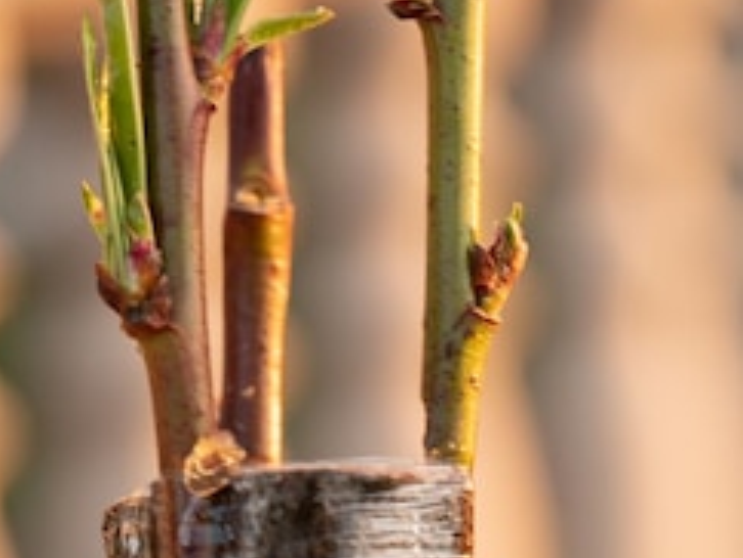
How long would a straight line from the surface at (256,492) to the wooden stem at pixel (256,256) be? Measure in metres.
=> Approx. 0.069 metres
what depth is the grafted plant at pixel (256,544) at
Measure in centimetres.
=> Approx. 56.5 centimetres
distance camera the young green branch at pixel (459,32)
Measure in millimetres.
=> Approx. 572 millimetres
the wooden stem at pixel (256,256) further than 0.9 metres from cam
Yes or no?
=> No
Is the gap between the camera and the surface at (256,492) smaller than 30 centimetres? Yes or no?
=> No
